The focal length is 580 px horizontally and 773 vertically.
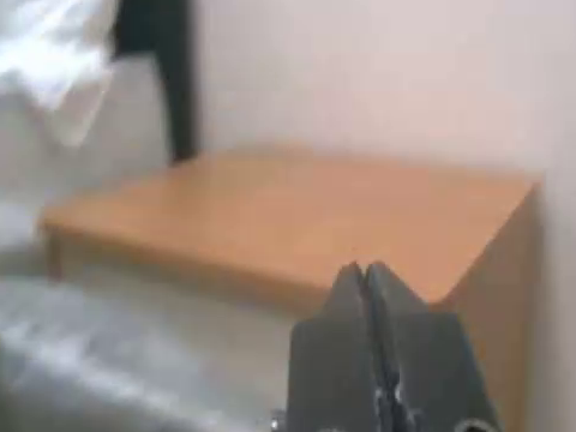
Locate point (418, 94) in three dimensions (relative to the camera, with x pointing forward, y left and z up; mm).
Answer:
(683, -152, 105)

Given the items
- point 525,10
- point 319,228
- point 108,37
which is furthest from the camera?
point 108,37

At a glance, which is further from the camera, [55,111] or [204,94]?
[204,94]

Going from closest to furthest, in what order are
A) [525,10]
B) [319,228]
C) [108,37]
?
1. [319,228]
2. [525,10]
3. [108,37]

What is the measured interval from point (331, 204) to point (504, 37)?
0.785ft

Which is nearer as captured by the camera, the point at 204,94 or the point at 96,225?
the point at 96,225

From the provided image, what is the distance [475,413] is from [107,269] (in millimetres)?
467

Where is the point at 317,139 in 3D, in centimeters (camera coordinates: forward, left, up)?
(76.5, -3.9, 7.3)

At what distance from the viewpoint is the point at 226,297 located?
0.452 m

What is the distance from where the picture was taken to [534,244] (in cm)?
62.5

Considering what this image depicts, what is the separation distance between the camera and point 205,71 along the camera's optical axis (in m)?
0.842

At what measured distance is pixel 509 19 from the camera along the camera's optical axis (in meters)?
0.617

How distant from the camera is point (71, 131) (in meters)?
0.660

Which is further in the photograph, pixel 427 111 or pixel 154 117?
pixel 154 117

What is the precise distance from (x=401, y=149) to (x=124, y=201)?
0.324m

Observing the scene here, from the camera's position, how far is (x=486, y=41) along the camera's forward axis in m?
0.633

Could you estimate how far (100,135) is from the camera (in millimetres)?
707

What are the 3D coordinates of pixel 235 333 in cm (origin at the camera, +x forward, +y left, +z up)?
(45.6, 4.1, -6.9)

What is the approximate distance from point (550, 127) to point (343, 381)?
1.883ft

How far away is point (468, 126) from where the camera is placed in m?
0.659

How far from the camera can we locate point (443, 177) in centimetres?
63.6

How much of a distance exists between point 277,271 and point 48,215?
26.6cm

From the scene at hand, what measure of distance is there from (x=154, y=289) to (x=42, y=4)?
35.1 centimetres
